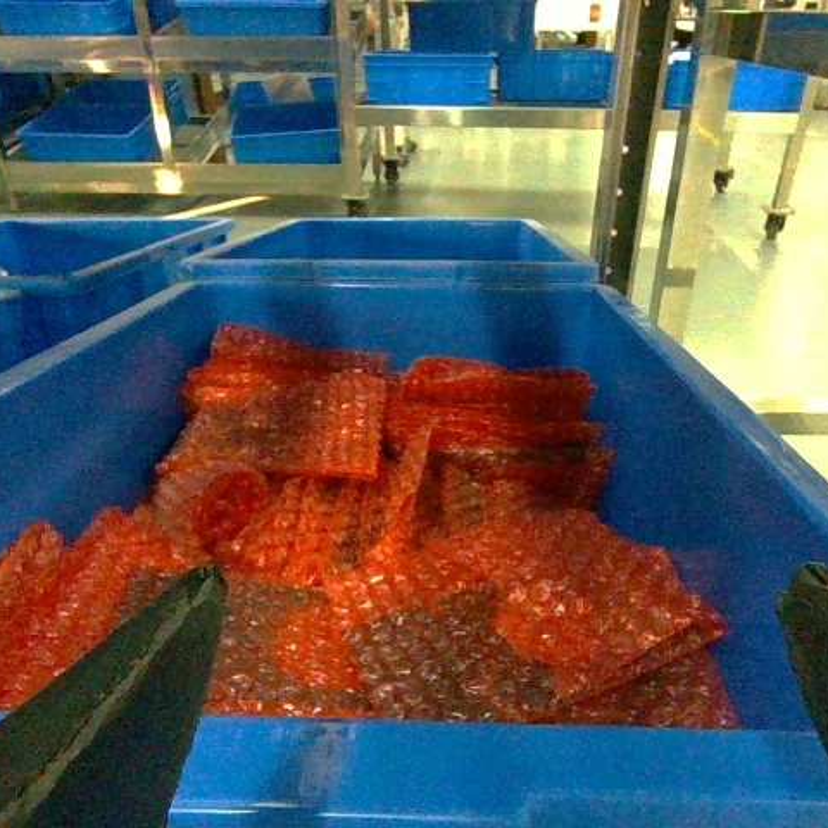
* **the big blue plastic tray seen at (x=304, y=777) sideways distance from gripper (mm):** left by 34
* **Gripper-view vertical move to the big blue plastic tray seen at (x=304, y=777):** down
